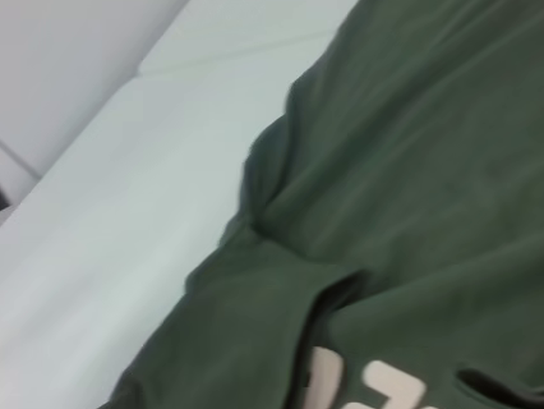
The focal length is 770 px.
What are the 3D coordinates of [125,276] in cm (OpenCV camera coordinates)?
(-10.8, 5.3, 56.7)

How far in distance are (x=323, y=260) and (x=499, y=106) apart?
0.123 metres

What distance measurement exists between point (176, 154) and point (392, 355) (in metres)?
0.379

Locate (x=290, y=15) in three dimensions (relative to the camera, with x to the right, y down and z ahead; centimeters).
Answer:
(1.7, -17.1, 71.9)

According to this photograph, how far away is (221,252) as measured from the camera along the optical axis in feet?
1.462

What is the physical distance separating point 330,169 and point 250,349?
0.141m

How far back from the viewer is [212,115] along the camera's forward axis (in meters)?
0.676

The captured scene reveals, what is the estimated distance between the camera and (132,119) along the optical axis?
81.6cm

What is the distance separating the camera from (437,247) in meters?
0.363

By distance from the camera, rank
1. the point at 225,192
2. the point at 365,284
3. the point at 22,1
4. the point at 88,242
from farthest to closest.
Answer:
the point at 22,1 → the point at 88,242 → the point at 225,192 → the point at 365,284

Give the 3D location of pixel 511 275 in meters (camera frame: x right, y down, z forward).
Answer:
(0.097, 0.029, 0.315)

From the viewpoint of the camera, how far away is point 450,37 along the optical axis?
486 millimetres

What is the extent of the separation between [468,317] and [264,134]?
239 mm

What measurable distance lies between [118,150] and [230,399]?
462 mm

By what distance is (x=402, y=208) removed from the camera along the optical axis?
40.4cm

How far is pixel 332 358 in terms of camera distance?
1.145 feet

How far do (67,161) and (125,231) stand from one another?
0.271m

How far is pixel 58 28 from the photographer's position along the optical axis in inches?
35.44

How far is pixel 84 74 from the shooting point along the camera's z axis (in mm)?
922

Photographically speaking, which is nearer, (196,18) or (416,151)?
(416,151)

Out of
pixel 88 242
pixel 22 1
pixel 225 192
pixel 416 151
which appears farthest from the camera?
pixel 22 1

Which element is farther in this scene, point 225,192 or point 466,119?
point 225,192

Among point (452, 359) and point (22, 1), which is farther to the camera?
point (22, 1)
